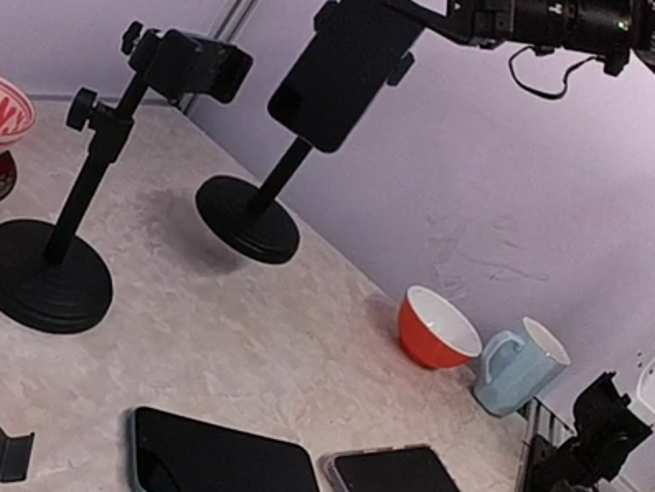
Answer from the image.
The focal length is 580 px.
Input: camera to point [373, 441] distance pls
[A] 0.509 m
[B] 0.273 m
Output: A
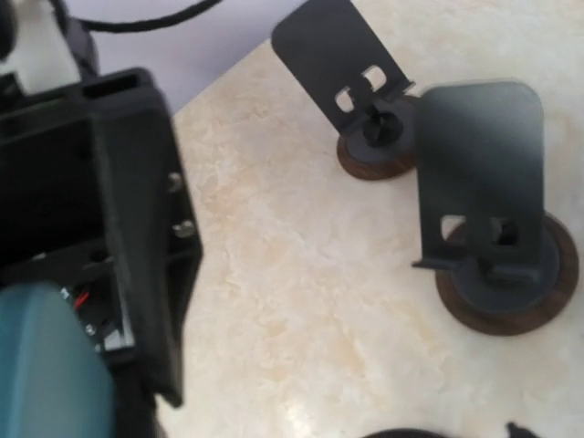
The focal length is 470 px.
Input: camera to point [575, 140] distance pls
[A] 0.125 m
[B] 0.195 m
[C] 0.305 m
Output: C
